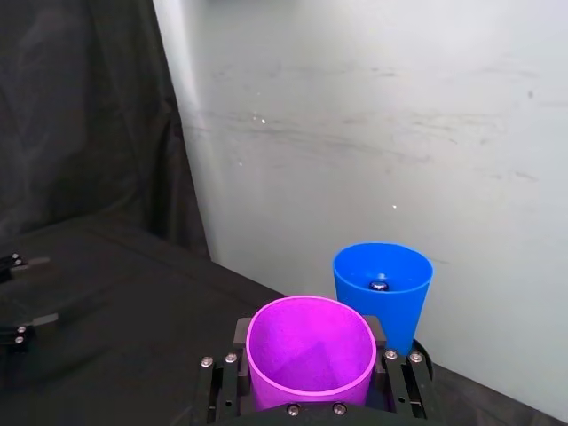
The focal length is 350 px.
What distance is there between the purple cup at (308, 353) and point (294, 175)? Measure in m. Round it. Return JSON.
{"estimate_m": 0.64}
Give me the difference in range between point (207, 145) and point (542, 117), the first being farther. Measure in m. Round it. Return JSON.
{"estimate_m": 0.47}
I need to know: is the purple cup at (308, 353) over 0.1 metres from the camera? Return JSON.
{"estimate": true}
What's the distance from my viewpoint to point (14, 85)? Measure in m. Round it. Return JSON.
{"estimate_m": 0.65}
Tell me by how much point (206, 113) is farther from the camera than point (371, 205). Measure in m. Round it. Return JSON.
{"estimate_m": 0.21}
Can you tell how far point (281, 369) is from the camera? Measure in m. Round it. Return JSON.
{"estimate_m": 0.17}
